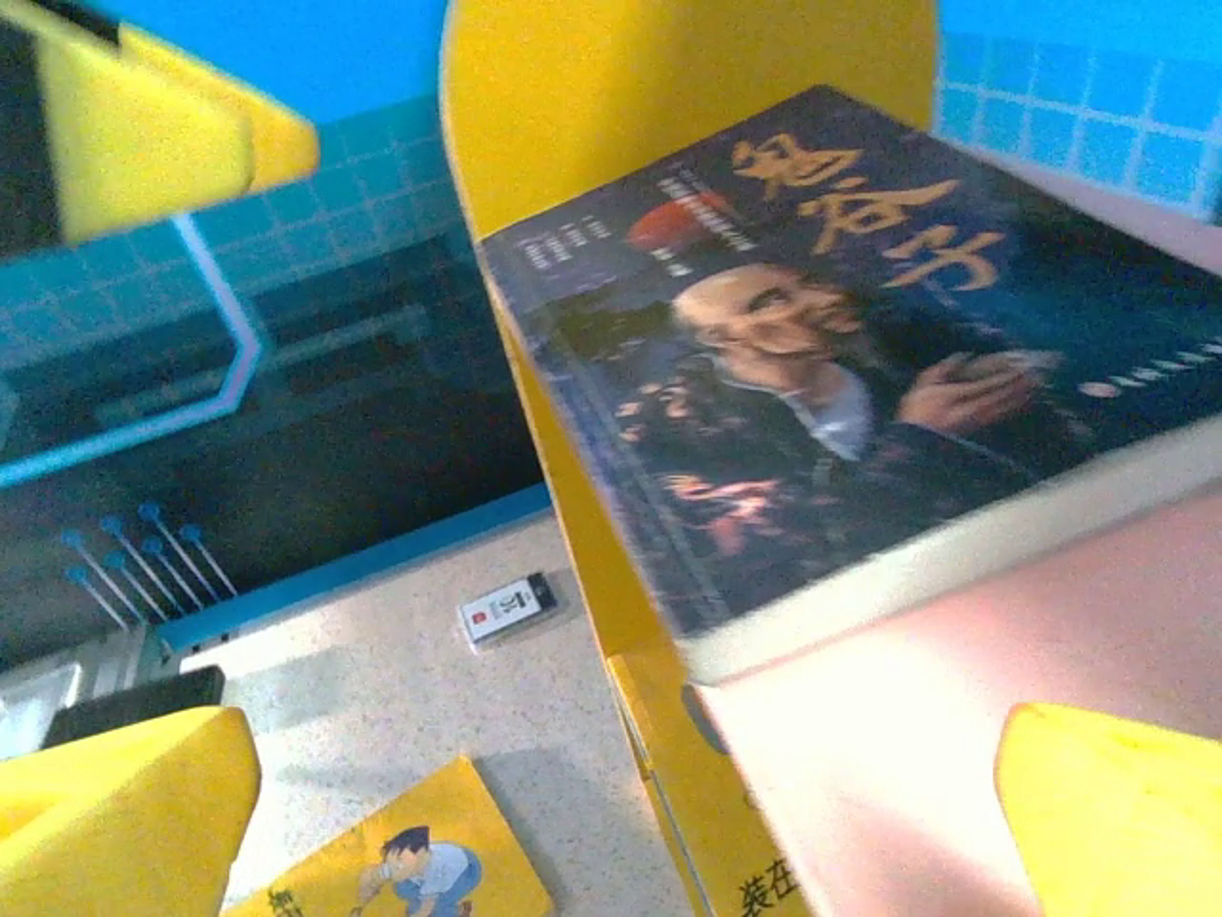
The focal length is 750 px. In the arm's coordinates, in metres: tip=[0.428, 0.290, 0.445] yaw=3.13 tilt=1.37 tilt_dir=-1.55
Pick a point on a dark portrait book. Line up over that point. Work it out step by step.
Dark portrait book: at (860, 373)
Going straight down, the gripper lands at: (643, 812)
Error right in the picture ≈ 0.052 m
Error up in the picture ≈ 0.092 m
Picture right, in the arm's axes = (cos(yaw), sin(yaw)) = (cos(3.13), sin(3.13)) = (-1.000, 0.012)
Picture up, in the arm's axes = (-sin(yaw), cos(yaw)) = (-0.012, -1.000)
Move = error right × picture right + error up × picture up = 0.052 × (-1.000, 0.012) + 0.092 × (-0.012, -1.000) = (-0.053, -0.091) m
New position = tip + move = (0.428, 0.290) + (-0.053, -0.091) = (0.375, 0.199) m
Length of the move = √((-0.053)² + (-0.091)²) = 0.105 m
Lined up to begin with (within 0.02 m)? 0.105 ≥ 0.02, so no
